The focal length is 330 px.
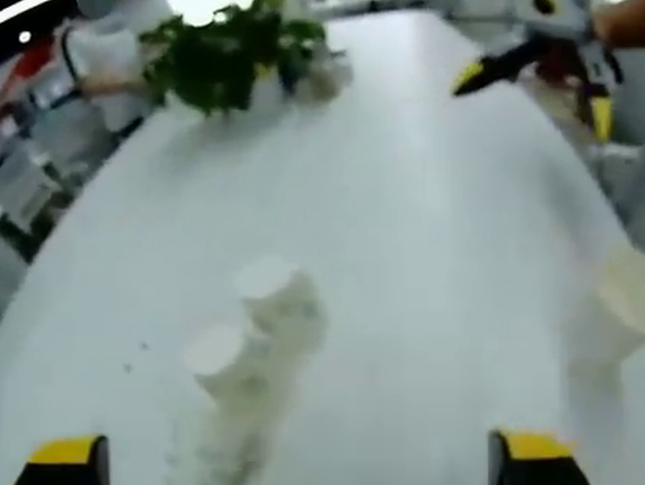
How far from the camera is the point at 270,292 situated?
0.24 meters

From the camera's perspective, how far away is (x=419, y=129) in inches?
19.81

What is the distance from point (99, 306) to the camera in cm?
41.6

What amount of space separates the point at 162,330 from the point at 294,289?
0.20 metres

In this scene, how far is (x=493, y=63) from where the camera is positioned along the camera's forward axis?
0.910 ft

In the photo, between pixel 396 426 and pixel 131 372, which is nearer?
pixel 396 426

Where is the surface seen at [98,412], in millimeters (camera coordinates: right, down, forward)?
(-262, 191, 288)

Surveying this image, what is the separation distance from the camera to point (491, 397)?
21.7 cm

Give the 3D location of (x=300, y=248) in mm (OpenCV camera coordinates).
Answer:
(-25, 7, 381)

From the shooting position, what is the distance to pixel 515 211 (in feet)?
1.12

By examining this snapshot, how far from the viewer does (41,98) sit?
331.4 centimetres

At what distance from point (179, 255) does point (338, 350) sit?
27.8 cm

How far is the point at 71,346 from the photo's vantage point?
0.38 meters

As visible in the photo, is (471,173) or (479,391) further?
(471,173)

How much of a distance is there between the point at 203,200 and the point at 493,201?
429mm

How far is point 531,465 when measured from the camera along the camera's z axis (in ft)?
0.21

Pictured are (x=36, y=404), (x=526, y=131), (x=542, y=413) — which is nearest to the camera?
(x=542, y=413)

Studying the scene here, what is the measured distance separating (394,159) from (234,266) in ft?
0.86

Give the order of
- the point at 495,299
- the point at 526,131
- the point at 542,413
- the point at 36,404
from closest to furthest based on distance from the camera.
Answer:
1. the point at 542,413
2. the point at 495,299
3. the point at 36,404
4. the point at 526,131

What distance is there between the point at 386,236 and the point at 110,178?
0.81 m

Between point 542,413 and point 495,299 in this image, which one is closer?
point 542,413

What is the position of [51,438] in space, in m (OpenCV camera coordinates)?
(-0.355, 0.243, 0.269)

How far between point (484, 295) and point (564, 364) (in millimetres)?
101
